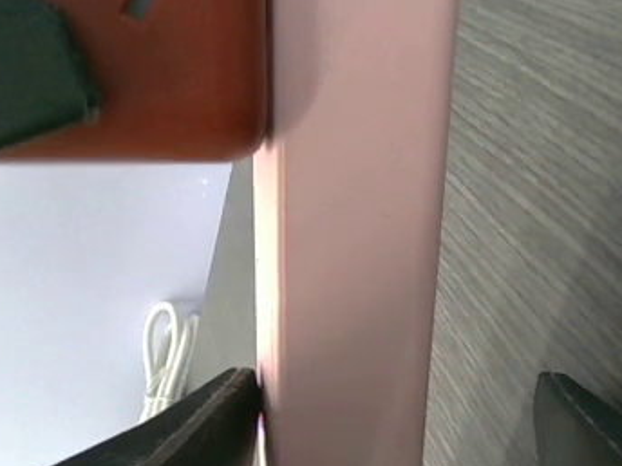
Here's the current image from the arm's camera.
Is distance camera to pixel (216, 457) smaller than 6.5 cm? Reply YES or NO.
NO
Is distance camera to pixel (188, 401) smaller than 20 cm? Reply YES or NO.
YES
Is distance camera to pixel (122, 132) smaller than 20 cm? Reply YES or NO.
YES
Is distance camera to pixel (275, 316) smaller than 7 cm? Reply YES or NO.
NO
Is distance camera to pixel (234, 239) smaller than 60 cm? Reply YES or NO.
YES
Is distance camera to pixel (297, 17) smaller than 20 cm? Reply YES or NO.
YES
